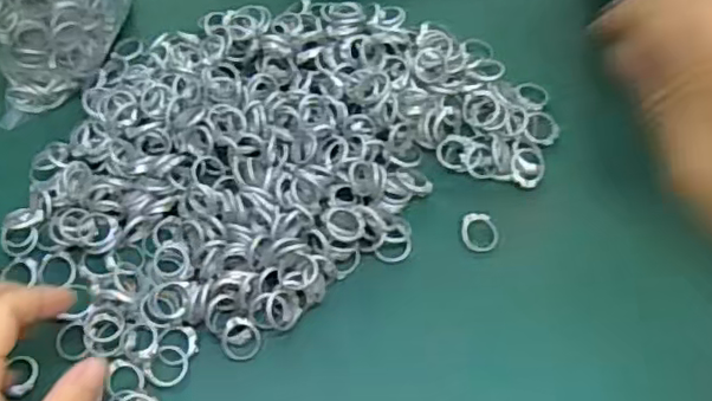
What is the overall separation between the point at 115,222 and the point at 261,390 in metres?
0.12

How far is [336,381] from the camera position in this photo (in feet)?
1.18

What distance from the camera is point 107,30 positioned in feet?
1.34

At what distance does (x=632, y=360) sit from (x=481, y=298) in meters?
0.07

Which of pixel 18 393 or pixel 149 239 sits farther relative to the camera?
pixel 149 239

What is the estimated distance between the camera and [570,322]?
1.244 ft

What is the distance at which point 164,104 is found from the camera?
0.40 metres

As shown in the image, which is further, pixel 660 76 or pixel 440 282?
pixel 440 282

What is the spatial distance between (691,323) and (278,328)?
20.0 centimetres

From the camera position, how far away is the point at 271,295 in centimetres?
35.2

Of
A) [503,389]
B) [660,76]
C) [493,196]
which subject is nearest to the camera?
[660,76]

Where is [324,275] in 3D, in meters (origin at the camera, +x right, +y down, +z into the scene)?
(-0.018, 0.040, 0.373)

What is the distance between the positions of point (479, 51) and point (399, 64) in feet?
0.21

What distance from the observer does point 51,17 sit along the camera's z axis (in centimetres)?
37.0

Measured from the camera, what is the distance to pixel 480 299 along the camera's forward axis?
385 mm

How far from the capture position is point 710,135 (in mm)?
258

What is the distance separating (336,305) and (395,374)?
0.150 feet

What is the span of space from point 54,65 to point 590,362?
0.33 meters

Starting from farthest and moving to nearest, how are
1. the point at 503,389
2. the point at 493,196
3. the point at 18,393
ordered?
the point at 493,196, the point at 503,389, the point at 18,393

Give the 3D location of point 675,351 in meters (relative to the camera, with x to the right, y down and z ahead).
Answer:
(0.151, 0.073, 0.367)

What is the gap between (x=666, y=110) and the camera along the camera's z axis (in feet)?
0.88

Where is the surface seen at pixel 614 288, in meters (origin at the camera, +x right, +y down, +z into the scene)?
(0.128, 0.045, 0.384)

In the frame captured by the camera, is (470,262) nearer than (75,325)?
No
